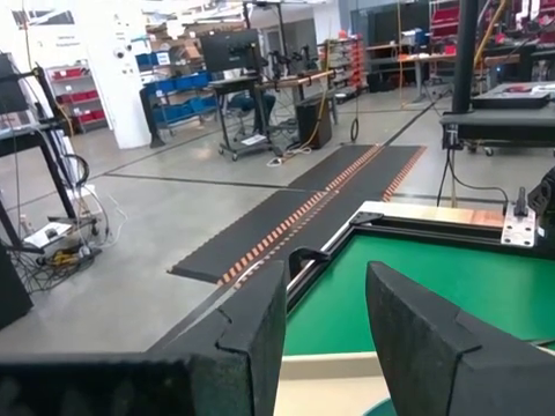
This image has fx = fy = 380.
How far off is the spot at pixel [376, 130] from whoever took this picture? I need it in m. About 4.6 m.
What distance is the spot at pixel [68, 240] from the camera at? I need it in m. About 2.8 m.
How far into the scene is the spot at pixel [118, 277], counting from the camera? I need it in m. About 2.4 m.
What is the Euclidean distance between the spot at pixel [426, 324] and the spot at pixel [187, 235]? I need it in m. About 2.9 m.
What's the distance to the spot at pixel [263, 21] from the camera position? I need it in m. About 5.3 m.
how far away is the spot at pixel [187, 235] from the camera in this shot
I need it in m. About 2.8 m.
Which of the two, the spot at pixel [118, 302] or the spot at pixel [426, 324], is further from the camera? The spot at pixel [118, 302].
